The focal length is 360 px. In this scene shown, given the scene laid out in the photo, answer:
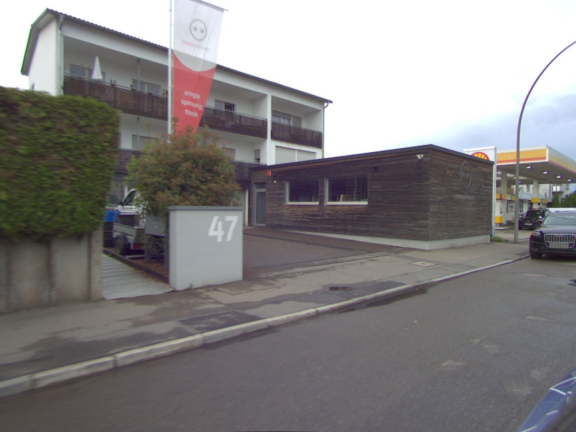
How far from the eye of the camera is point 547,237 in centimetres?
1219

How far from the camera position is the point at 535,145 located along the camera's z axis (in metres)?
24.1

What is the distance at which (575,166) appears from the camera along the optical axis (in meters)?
28.7

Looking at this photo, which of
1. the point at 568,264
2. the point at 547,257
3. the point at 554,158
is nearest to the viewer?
the point at 568,264

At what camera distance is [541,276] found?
830 cm

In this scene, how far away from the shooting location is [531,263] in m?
10.6

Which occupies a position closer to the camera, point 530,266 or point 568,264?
point 530,266

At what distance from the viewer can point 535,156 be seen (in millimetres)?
24095

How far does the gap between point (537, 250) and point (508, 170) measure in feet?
74.8

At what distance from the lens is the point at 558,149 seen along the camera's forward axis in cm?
2505

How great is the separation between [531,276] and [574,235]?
17.3 feet

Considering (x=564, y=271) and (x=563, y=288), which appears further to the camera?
(x=564, y=271)

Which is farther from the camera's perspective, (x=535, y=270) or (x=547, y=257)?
(x=547, y=257)

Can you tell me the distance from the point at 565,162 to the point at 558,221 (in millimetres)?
16060

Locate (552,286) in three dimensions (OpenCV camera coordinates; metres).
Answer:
(6.09, 1.42, 7.42)

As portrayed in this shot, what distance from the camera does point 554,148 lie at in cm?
2421

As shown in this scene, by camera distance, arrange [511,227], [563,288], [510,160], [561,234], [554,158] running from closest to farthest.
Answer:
[563,288] < [561,234] < [554,158] < [510,160] < [511,227]

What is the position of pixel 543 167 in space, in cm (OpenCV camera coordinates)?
(2369, -397, 2971)

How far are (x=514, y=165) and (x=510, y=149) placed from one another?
3.69m

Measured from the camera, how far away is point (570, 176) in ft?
124

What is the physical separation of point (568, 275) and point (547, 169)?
92.9 ft

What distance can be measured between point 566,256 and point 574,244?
4.28 feet

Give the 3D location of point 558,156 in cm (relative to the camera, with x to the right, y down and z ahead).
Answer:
(2075, -404, 2466)
